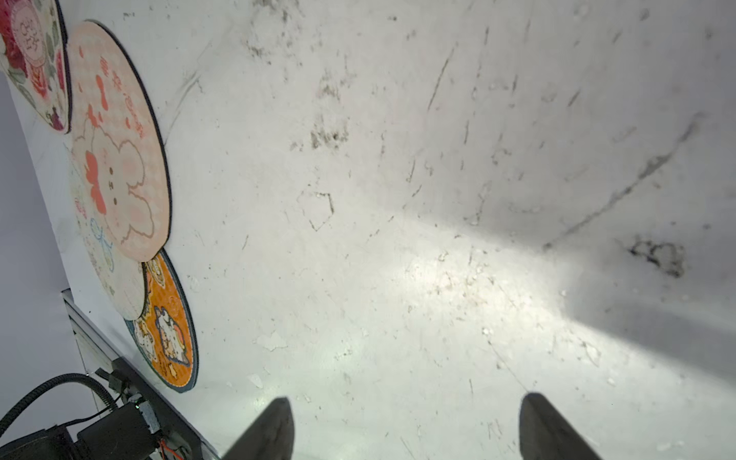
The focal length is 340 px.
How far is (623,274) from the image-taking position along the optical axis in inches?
3.77

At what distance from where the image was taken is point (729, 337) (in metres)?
0.084

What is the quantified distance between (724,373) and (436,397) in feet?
0.338

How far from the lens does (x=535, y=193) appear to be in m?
0.106

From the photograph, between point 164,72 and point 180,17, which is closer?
point 180,17

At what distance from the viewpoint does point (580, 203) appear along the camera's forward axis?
98 millimetres

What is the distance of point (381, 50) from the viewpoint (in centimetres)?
12.8

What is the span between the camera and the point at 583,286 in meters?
0.104

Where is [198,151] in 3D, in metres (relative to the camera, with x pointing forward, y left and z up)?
(0.229, 0.105, 0.046)

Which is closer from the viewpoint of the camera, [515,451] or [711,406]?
[711,406]

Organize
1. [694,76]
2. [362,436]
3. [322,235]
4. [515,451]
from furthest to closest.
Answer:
1. [362,436]
2. [322,235]
3. [515,451]
4. [694,76]

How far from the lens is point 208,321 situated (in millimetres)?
289

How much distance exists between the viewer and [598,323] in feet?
0.340

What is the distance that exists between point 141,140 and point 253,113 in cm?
14.0

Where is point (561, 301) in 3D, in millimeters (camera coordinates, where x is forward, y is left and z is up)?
(109, -65, -22)

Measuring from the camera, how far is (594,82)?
0.088 m

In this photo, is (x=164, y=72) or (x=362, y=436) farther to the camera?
(x=164, y=72)

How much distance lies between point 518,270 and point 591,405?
0.162ft

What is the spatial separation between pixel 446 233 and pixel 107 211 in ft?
1.134

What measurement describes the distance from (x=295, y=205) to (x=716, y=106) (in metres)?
0.163

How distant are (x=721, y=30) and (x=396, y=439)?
19.4 centimetres

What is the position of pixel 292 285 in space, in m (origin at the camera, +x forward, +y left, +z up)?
(0.204, 0.042, -0.029)

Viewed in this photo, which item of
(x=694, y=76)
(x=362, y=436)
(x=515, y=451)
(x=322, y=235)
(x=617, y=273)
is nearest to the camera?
(x=694, y=76)
